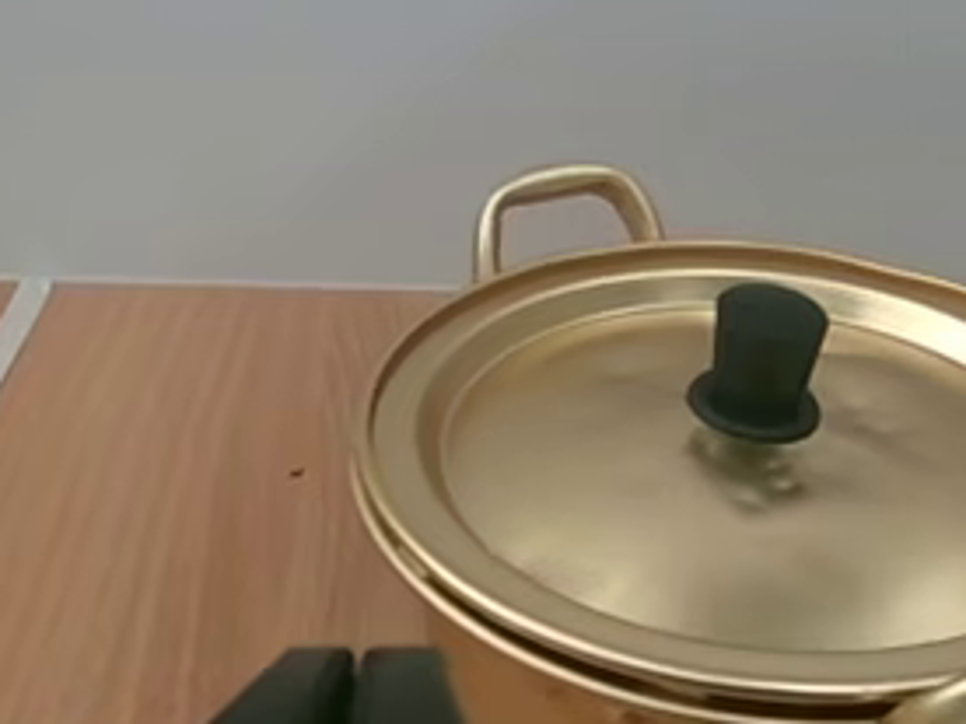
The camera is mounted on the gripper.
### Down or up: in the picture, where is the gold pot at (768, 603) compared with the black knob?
Down

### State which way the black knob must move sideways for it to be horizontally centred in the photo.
Left

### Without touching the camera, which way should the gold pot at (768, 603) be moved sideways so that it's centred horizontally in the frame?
Left

